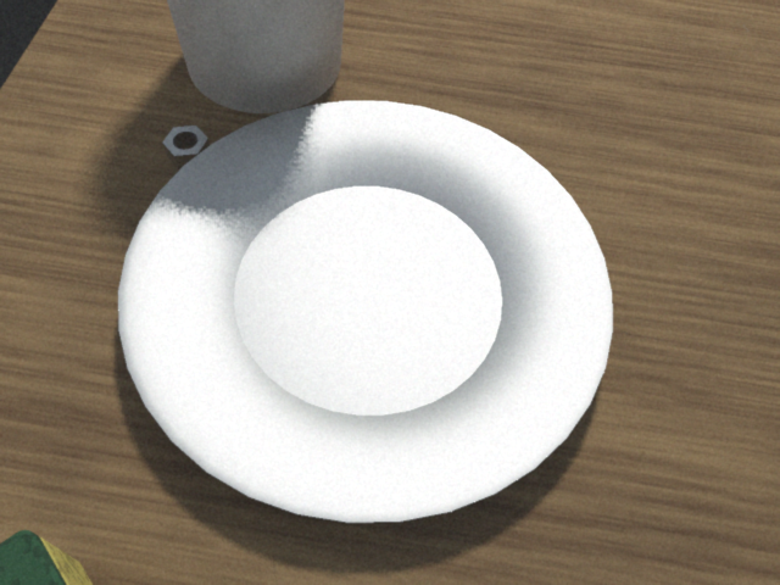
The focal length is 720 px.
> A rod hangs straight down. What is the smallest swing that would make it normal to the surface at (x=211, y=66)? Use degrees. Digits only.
87
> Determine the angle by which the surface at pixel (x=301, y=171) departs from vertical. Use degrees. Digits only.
66
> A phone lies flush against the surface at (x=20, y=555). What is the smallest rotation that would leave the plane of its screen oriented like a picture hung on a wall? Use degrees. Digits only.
90
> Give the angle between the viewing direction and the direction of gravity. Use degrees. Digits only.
32
